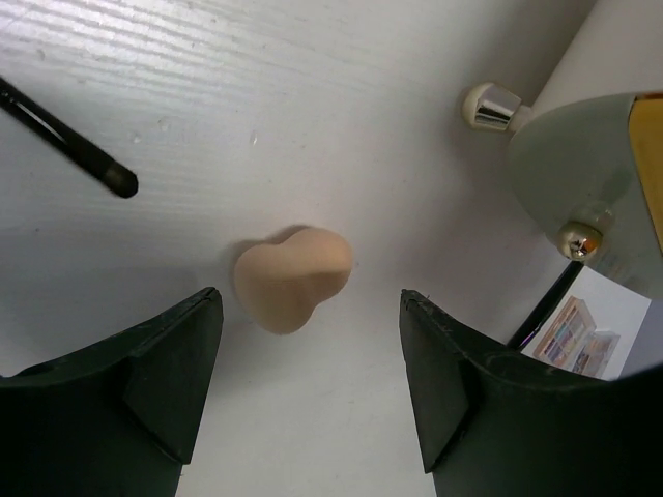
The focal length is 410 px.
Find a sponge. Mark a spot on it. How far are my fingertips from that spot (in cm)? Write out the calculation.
Where the fingertips would meet: pixel (309, 298), depth ~ 14.9 cm
Sponge: pixel (291, 278), depth ~ 16.0 cm
Ahead = object depth - fingertip depth = 16.0 - 14.9 = 1.1 cm
Right of the fingertips ~ -0.7 cm
Down from the fingertips ~ -0.7 cm
Total distance = sqrt(ahead**2 + right**2 + down**2) = sqrt(1.1**2 + (-0.7)**2 + (-0.7)**2) = 1.5 cm
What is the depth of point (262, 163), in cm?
17.0
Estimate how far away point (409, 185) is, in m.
0.222
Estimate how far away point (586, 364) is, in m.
0.478
